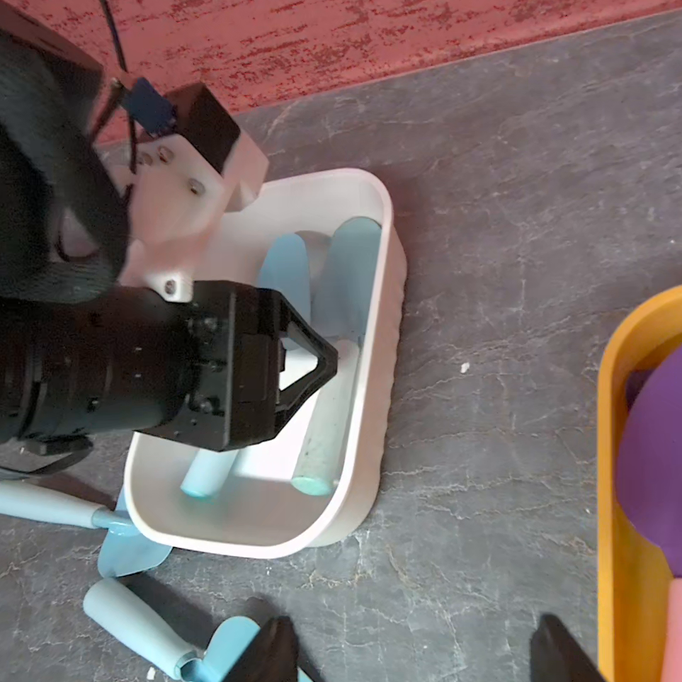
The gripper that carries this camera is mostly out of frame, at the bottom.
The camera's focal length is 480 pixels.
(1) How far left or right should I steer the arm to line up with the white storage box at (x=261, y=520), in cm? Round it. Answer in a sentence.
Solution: To line the gripper up with the white storage box, it needs to move 10 centimeters to the left.
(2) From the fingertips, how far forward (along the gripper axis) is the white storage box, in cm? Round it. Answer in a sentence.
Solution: Counting only the direction the gripper points, the white storage box is ahead of the jaw tips by 19 centimeters.
